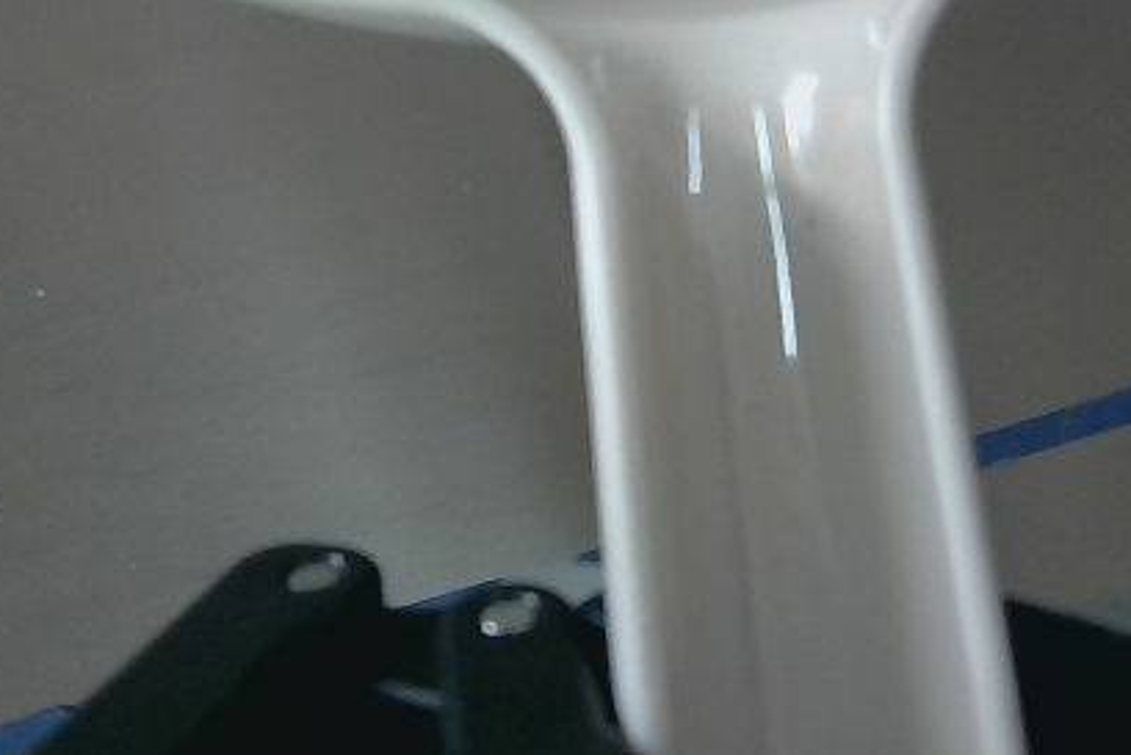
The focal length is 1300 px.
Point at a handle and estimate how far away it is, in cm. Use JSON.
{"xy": [817, 701], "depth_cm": 11.3}
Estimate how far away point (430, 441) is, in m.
0.379
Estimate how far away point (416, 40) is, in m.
0.365
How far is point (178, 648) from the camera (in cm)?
10.1
